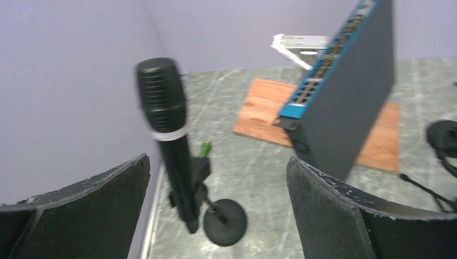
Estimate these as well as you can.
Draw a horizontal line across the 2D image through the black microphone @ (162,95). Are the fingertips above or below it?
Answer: Below.
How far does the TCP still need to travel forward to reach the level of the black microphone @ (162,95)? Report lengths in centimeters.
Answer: 6.6
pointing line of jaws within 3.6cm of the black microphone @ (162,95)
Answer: Nope.
